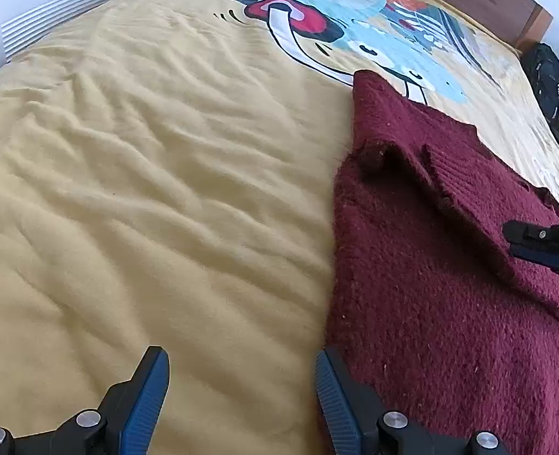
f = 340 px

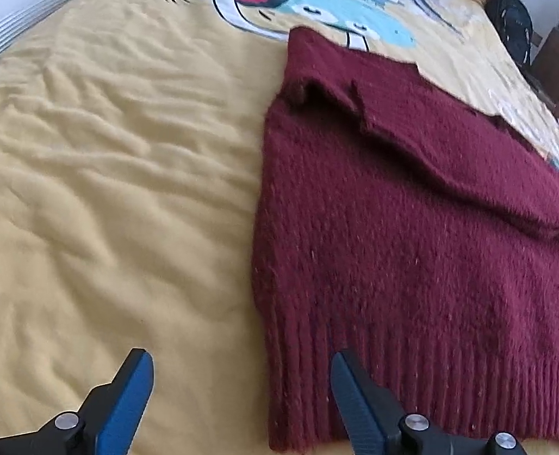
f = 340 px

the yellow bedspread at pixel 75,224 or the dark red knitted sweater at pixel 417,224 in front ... the yellow bedspread
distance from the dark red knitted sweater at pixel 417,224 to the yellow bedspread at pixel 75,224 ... 269 mm
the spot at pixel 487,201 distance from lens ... 302 mm
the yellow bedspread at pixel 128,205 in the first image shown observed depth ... 207 mm
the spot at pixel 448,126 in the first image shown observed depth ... 393 mm
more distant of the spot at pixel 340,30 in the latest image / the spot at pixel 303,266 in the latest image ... the spot at pixel 340,30 in the latest image
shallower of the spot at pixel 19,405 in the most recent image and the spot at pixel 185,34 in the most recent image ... the spot at pixel 19,405 in the most recent image
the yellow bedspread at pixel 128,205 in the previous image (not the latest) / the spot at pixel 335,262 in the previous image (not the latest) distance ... 142 mm
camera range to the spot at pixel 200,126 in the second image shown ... 280 mm
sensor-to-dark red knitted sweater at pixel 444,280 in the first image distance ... 232 mm
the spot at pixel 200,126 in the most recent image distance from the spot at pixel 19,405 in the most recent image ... 258 mm
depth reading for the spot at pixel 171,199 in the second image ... 234 mm
